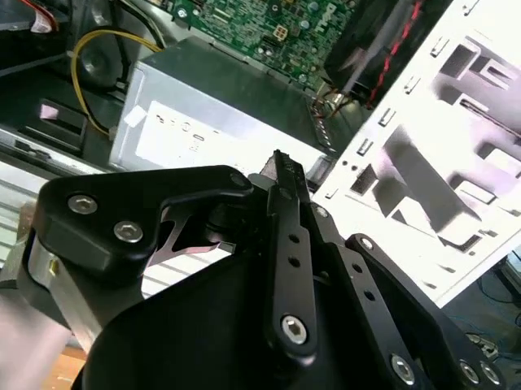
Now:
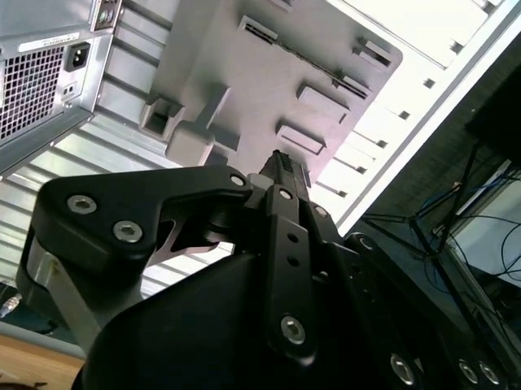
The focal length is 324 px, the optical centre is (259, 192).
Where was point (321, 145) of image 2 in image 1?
[493, 196]
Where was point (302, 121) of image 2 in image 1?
[477, 175]
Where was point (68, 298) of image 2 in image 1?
on the gripper
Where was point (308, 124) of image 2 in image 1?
[481, 178]
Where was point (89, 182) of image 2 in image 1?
on the gripper
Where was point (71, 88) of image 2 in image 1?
hidden
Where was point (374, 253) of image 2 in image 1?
on the gripper
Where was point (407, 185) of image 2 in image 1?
hidden
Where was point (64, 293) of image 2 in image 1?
on the gripper
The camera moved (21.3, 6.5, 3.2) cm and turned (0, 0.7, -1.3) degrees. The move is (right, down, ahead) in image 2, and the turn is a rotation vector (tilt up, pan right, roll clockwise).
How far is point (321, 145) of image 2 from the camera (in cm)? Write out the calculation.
In image 1: (493, 196)
Lens distortion: small
With the camera's turn undone = (493, 196) rotated by (0, -0.7, 1.3) degrees = (487, 201)
Parallax in x = 487 − 321 = 166 px
Pixels from centre = 487 − 259 = 228 px
Depth = (focal length × move right − pixels from centre × move ahead) / parallax = (324 × 21.3 − 228 × 3.2) / 166 = (6901.2 − 729.6) / 166 = 6171.6 / 166 = 37.2 cm
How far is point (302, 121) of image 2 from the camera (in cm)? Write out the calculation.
In image 1: (477, 175)
Lens distortion: small
With the camera's turn undone = (477, 175) rotated by (0, -0.7, 1.3) degrees = (472, 180)
Parallax in x = 472 − 302 = 170 px
Pixels from centre = 472 − 259 = 213 px
Depth = (focal length × move right − pixels from centre × move ahead) / parallax = (324 × 21.3 − 213 × 3.2) / 170 = (6901.2 − 681.6) / 170 = 6219.6 / 170 = 36.6 cm
